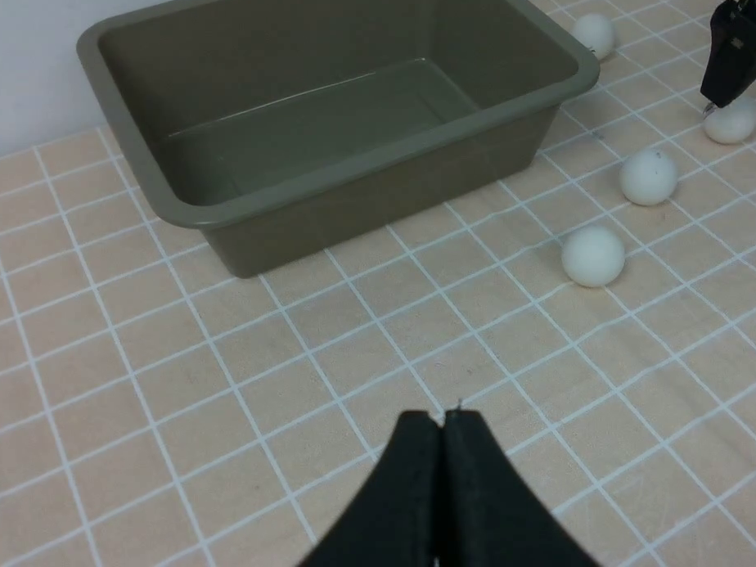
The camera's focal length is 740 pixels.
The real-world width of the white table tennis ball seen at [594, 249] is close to 4.0 cm.
